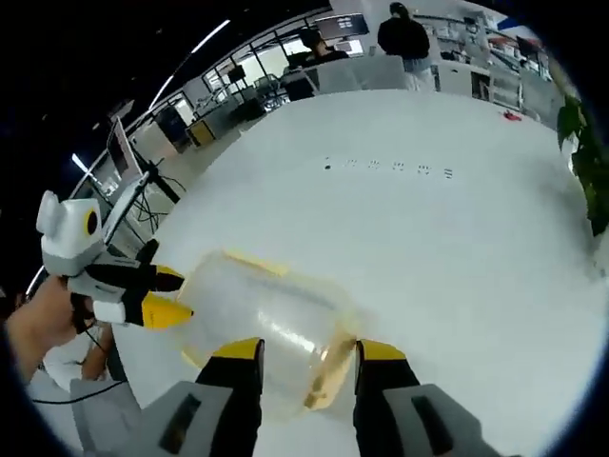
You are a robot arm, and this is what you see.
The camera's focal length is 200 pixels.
Operator: Not the pixel distance, the real one: how far is the spot at pixel x=381, y=125 from the spot at pixel x=270, y=86?
Robot: 4861 millimetres
Operator: Give me the direct distance from the spot at pixel x=187, y=183 to the spot at pixel x=265, y=146.
Robot: 2965 millimetres
Operator: Looking at this photo, is the spot at pixel x=310, y=273 or the spot at pixel x=270, y=86 farther from where the picture was taken?
Robot: the spot at pixel x=270, y=86
